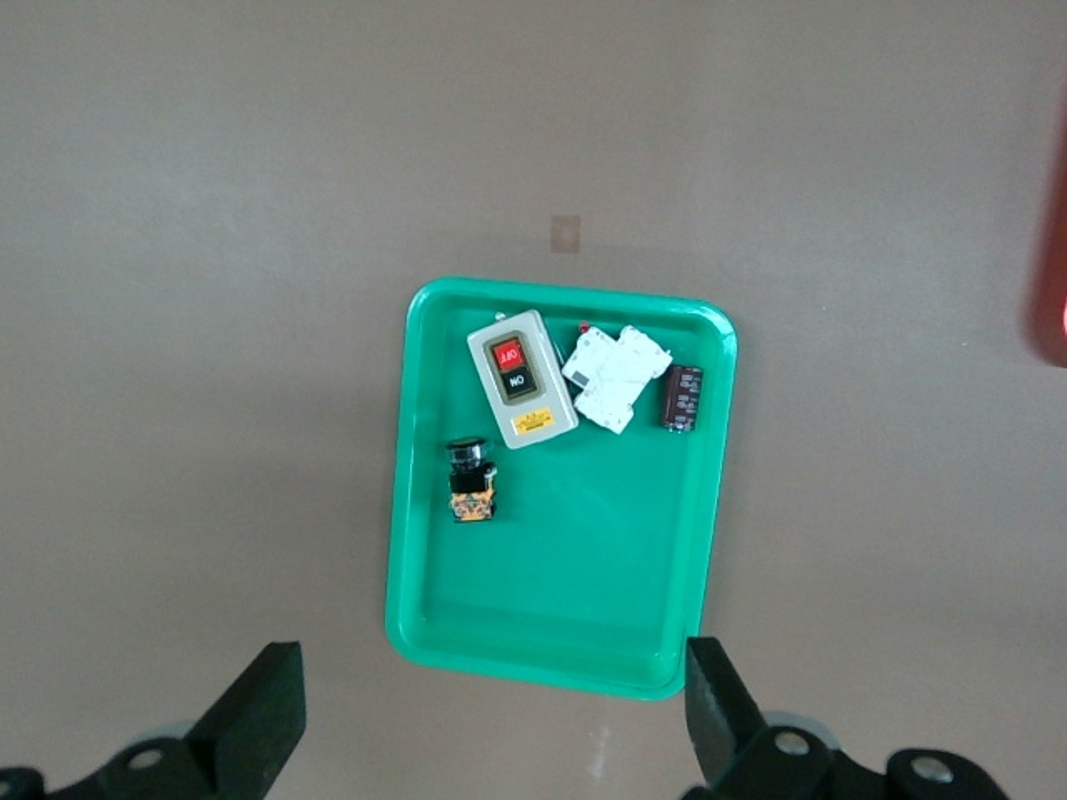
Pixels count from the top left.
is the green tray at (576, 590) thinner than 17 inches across Yes
